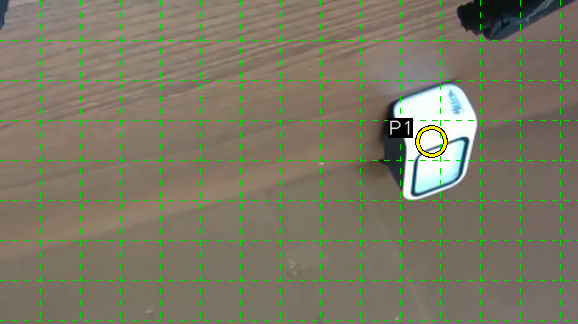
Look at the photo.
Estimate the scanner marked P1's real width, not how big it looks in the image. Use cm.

12.1cm

